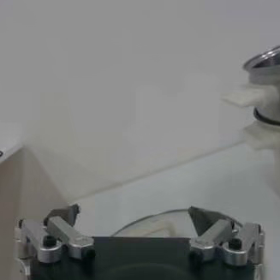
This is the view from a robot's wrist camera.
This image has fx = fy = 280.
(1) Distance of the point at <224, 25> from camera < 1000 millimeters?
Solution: yes
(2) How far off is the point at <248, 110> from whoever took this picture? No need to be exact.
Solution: 698 millimeters
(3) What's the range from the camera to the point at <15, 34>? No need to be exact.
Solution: 667 millimeters
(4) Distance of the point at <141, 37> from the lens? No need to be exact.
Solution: 659 millimeters
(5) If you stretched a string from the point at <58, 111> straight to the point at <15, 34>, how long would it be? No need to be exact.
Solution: 211 millimeters
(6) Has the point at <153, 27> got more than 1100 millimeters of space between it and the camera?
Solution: no
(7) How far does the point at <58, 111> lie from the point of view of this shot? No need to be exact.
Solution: 713 millimeters
